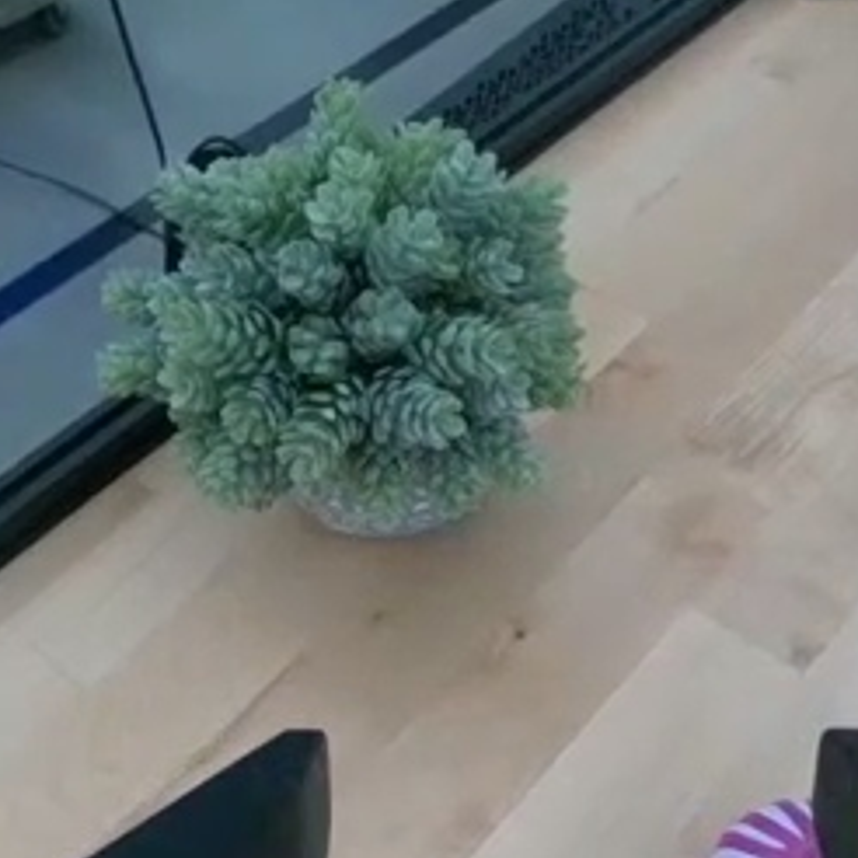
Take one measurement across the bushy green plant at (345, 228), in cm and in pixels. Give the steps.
Real span: about 12.3 cm
Opposite edges: (338, 488), (349, 84)
Span in pixels = sqrt((349 - 338)^2 + (488 - 84)^2) = 404 px
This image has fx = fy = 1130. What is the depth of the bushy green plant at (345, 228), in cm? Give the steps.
Depth = focal length * real span / span in pixels = 1130 * 12.3 / 404 = 34.4 cm
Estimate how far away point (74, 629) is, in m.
0.402
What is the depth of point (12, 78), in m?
2.230
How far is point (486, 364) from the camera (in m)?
0.323
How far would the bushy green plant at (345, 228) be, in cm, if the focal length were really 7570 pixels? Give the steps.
Depth = focal length * real span / span in pixels = 7570 * 12.3 / 404 = 230.5 cm
